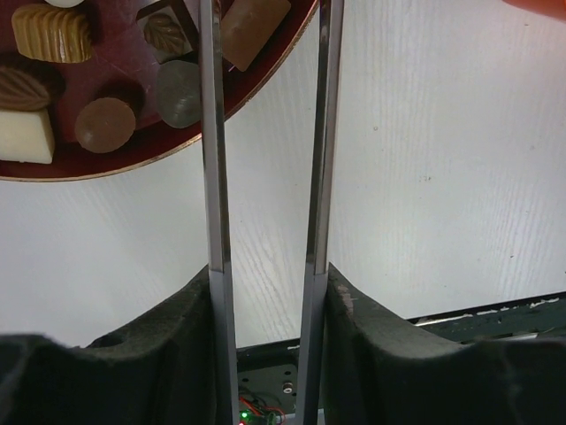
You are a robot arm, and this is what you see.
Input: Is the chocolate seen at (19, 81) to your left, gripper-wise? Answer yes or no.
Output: Yes.
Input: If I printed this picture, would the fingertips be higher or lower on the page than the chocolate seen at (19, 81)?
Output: Lower.
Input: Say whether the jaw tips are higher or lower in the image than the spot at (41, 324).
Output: Higher.
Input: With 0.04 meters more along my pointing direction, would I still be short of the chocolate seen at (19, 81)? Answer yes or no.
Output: Yes.
